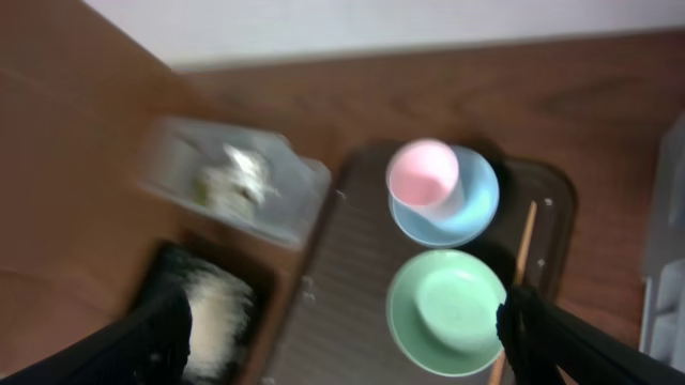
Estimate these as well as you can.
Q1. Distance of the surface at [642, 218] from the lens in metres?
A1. It's about 0.335 m away.

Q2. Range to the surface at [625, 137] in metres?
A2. Approximately 0.367 m.

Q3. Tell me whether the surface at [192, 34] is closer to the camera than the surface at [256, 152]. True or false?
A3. False

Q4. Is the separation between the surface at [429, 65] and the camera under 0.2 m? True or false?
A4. False

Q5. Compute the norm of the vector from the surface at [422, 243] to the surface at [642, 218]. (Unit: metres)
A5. Straight line: 0.219 m.

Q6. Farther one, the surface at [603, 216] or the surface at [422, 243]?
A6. It would be the surface at [422, 243].

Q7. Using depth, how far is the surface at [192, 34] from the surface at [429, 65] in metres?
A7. It's about 0.539 m.

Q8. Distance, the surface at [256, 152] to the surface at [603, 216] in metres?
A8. I'd say 0.459 m.

